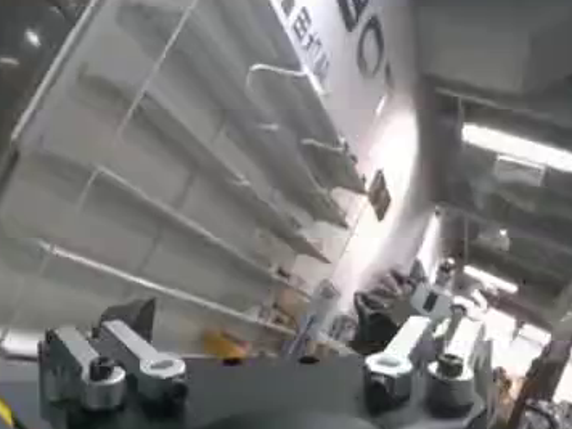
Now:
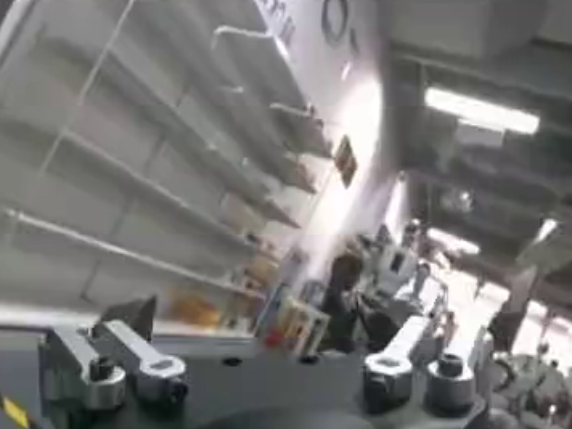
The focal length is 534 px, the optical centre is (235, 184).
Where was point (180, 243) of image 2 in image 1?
[211, 276]
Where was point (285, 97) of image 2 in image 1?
[318, 132]
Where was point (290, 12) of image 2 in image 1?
[325, 48]
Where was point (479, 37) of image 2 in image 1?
[518, 74]
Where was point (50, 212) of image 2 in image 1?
[84, 244]
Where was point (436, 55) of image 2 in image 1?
[473, 90]
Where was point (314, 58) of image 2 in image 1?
[348, 93]
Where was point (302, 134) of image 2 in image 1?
[335, 169]
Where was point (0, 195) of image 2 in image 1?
[37, 226]
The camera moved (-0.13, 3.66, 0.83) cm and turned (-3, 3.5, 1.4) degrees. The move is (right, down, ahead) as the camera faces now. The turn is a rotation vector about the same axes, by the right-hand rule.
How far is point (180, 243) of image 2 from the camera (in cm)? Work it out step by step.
Same point in image 1: (211, 276)
Lens distortion: small
With the camera's turn undone = (211, 276) rotated by (3, -3.5, -1.4) degrees = (180, 249)
Disparity in y = 249 - 243 = 6 px, too small to triangulate
Estimated depth ~ 338.7 cm
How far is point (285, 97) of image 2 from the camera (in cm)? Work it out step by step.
Same point in image 1: (318, 132)
Lens distortion: small
With the camera's turn undone = (318, 132) rotated by (3, -3.5, -1.4) degrees = (284, 102)
Disparity in y = 102 - 97 = 5 px, too small to triangulate
Estimated depth ~ 338.3 cm
